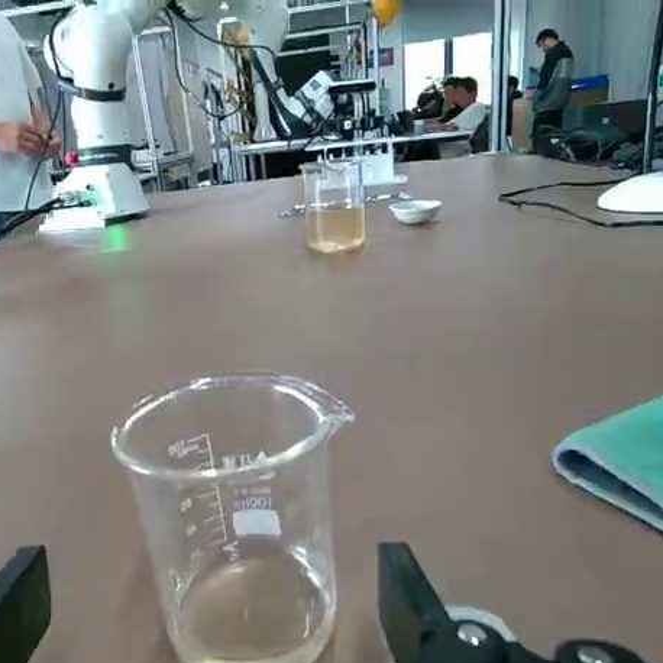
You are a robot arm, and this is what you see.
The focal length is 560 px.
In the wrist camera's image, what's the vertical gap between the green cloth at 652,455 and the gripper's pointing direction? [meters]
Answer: 0.008 up
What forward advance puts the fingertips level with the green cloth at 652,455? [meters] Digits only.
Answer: 0.059
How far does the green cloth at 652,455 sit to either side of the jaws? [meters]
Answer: 0.162 right
